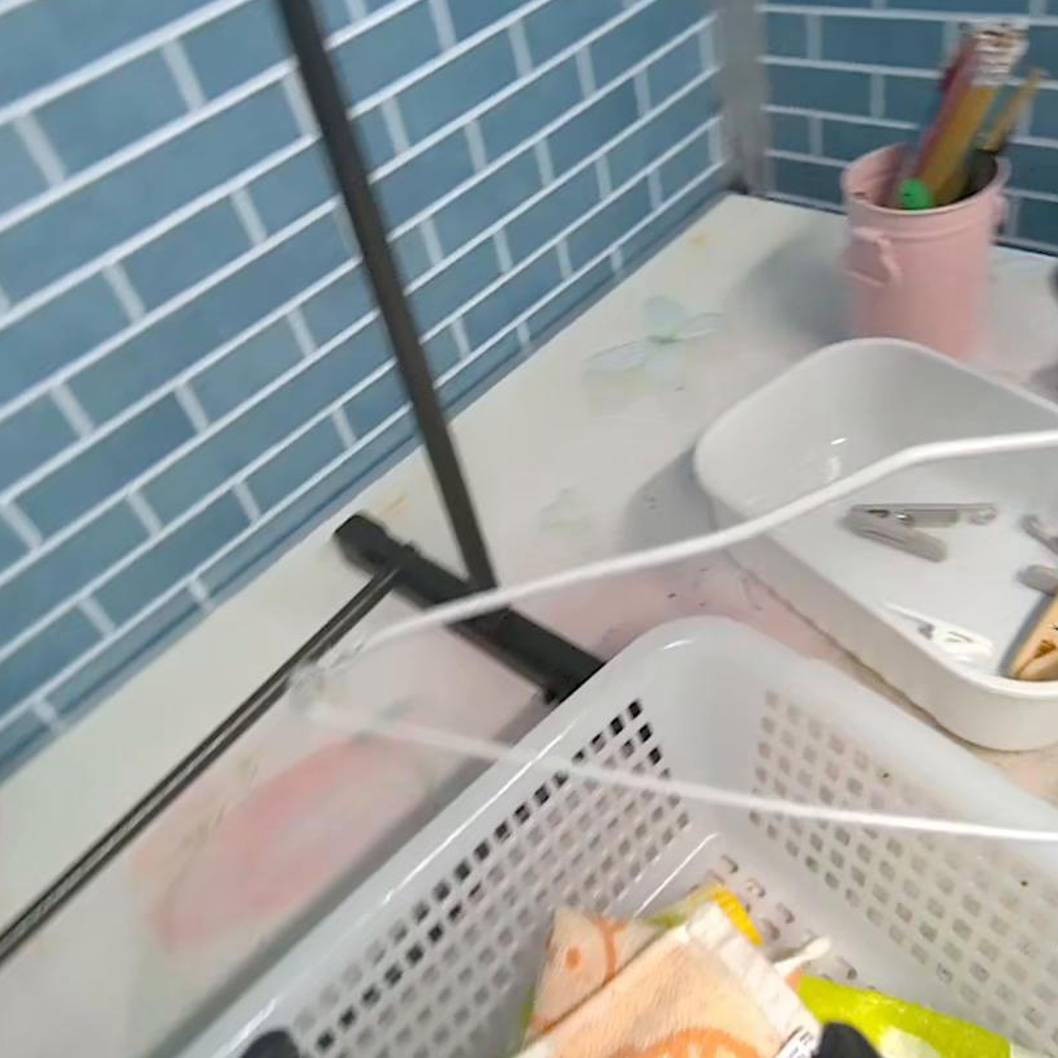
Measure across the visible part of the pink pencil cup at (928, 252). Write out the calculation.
Real span: about 8.5 cm
Endpoints: (850, 240), (986, 261)
Span in the image = sqrt((986 - 850)^2 + (261 - 240)^2) = 138 px
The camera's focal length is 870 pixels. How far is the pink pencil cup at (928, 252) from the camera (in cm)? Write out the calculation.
Distance = focal length * real span / span in the image = 870 * 8.5 / 138 = 53.6 cm
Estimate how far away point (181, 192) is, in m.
0.524
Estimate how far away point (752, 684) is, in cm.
33.9
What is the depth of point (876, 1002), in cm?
33.3
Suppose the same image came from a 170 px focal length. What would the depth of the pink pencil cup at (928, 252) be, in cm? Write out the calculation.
Distance = focal length * real span / span in the image = 170 * 8.5 / 138 = 10.5 cm
